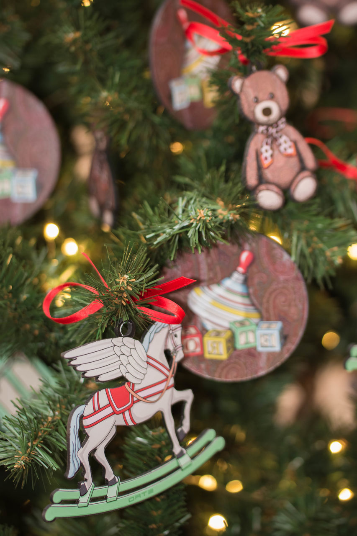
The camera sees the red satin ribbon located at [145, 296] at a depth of 11.6 in.
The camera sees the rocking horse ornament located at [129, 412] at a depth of 11.4 in.
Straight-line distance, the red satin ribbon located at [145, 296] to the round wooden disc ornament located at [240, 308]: 2.4 in.
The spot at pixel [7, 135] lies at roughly 15.5 in from the camera.
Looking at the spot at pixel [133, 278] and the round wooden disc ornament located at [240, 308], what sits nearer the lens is the spot at pixel [133, 278].
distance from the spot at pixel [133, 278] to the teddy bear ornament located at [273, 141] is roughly 5.0 in
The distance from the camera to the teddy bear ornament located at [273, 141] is 12.9 in.
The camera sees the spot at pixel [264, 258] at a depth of 12.8 in.
